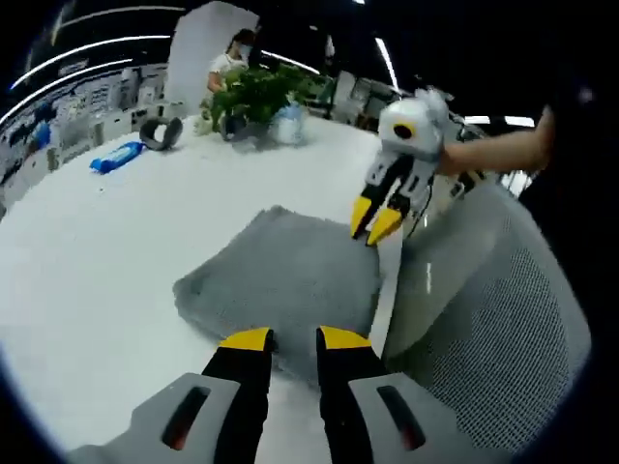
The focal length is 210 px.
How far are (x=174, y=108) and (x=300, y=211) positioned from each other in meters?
3.399

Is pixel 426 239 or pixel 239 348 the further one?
pixel 426 239

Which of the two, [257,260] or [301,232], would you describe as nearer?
[257,260]

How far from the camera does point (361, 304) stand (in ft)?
0.559

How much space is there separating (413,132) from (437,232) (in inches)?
6.89

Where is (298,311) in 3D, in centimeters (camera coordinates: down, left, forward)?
(6.0, 0.3, 15.3)

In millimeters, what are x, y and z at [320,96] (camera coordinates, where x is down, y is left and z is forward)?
(-1334, -182, 1629)

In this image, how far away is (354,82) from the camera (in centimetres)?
496.1

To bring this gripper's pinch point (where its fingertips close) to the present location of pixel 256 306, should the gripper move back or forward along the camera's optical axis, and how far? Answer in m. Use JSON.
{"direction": "forward", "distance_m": 0.029}

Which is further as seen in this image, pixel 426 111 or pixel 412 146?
pixel 412 146

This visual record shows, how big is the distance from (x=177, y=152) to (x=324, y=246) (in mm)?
532

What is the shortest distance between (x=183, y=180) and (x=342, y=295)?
377mm

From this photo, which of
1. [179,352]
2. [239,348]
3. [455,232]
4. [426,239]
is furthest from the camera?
[426,239]

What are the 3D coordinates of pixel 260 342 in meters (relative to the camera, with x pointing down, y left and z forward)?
(0.054, 0.021, 0.092)

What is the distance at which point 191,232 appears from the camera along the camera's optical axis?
0.848 ft

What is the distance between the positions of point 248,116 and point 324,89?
150.3 centimetres

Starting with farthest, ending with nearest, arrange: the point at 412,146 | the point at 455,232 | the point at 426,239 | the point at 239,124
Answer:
the point at 239,124 → the point at 426,239 → the point at 455,232 → the point at 412,146

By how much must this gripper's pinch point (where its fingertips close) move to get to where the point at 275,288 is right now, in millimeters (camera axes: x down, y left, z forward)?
(-5, 20, 46)

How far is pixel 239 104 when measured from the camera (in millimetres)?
528

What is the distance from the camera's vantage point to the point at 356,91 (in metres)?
5.114

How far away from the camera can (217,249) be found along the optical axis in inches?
9.66

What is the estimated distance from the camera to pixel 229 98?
52.0 centimetres

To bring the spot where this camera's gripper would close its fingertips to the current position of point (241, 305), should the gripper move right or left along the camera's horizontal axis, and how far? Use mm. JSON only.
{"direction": "left", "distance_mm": 46}

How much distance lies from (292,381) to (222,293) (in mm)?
98

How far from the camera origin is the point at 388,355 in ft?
0.572

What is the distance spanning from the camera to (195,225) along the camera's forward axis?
271mm

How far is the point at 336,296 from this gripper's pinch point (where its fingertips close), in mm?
56
